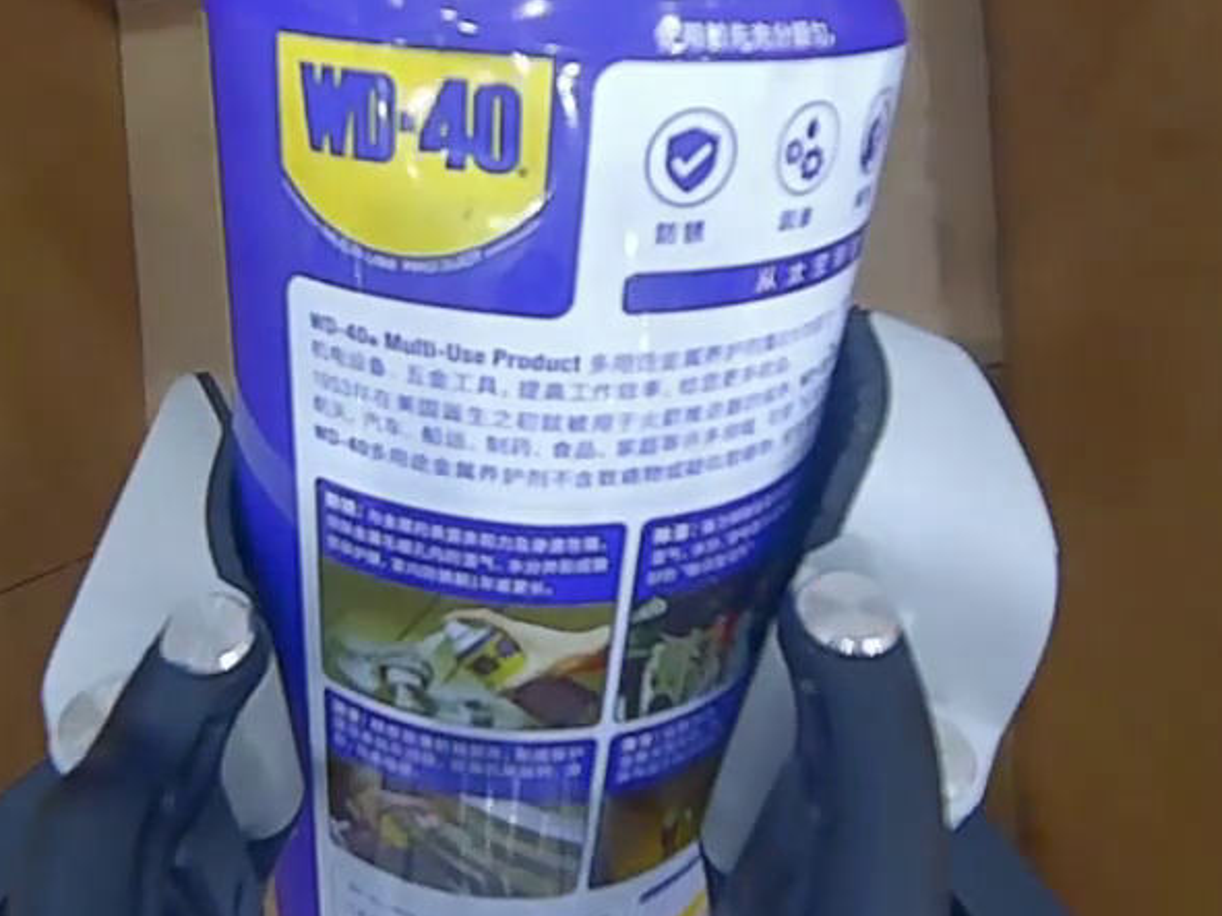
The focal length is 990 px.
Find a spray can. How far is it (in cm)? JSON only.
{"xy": [555, 27], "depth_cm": 6.6}
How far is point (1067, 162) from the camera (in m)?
0.20
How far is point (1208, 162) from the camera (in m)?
0.15
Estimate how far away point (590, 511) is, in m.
0.08
